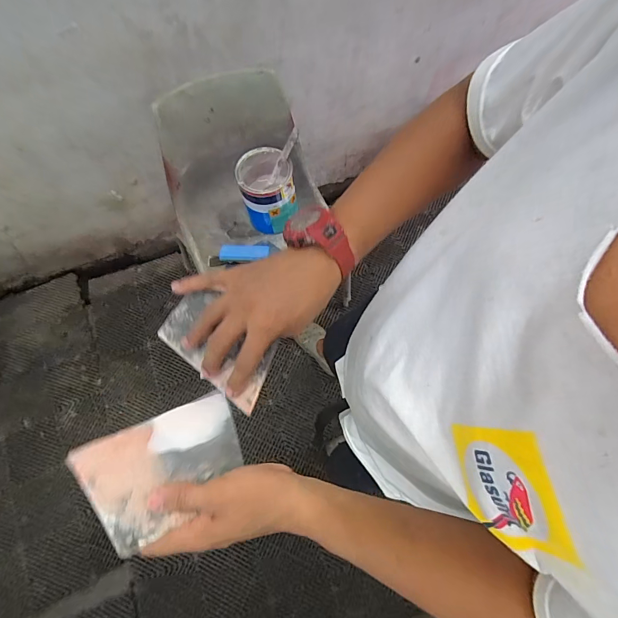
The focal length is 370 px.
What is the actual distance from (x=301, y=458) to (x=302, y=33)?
4.663 ft

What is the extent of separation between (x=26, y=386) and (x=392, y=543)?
167.3cm

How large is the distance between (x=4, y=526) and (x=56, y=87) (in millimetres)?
1403

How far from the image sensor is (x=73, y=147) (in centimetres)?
120.1

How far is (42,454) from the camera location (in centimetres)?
134.0

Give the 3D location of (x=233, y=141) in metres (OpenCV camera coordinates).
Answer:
(-0.228, -0.501, 1.117)

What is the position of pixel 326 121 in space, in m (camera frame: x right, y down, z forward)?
(0.069, -0.760, 1.526)

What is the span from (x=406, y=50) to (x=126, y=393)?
65.50 inches

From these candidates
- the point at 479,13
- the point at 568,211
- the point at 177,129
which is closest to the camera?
the point at 568,211

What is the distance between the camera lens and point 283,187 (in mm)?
1056

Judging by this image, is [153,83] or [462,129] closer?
[462,129]

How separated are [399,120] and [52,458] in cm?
198.0

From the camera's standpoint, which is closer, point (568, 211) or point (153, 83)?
point (568, 211)

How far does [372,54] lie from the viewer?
1.324 meters

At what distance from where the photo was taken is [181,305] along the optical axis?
0.421 metres

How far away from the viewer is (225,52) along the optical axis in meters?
1.166

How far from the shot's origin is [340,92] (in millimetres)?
1406

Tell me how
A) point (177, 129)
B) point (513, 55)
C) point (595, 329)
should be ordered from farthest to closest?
point (177, 129), point (513, 55), point (595, 329)

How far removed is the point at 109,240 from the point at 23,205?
34.8cm

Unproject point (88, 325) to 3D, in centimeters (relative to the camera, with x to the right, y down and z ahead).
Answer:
(-94.1, 7.2, 157.3)

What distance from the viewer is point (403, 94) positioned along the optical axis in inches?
62.29

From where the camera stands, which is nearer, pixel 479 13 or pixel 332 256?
pixel 332 256

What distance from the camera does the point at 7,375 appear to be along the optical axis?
148.0 cm
